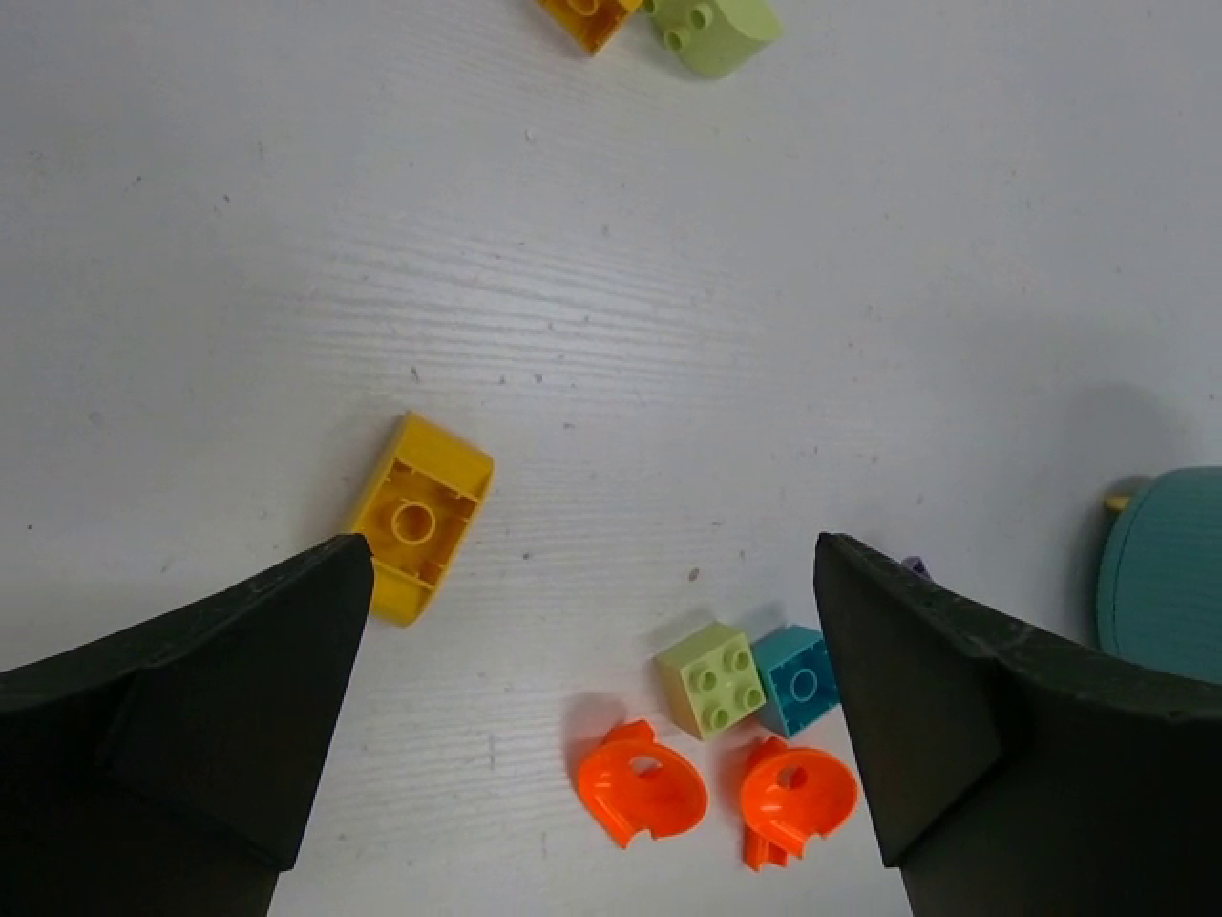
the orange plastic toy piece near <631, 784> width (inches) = 1.7
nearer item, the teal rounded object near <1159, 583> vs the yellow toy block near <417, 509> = yellow toy block
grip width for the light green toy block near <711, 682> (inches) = 1.4
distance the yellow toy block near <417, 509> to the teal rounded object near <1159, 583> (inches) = 14.2
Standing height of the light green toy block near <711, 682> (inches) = 0.9
